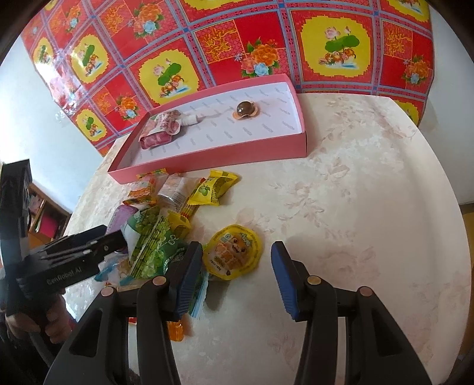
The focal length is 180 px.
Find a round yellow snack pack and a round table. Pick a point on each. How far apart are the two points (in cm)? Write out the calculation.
Round yellow snack pack: pixel (235, 252), depth ≈ 12.4 cm
Round table: pixel (370, 192), depth ≈ 13.1 cm
Gap in the image plane ≈ 12.7 cm
Depth gap = 13.1 - 12.4 = 0.7 cm
Distance = sqrt(gap in the image plane^2 + depth gap^2) = sqrt(12.7^2 + 0.7^2) = 12.7 cm
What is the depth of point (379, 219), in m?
0.12
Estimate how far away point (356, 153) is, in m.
0.16
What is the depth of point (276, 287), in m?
0.12
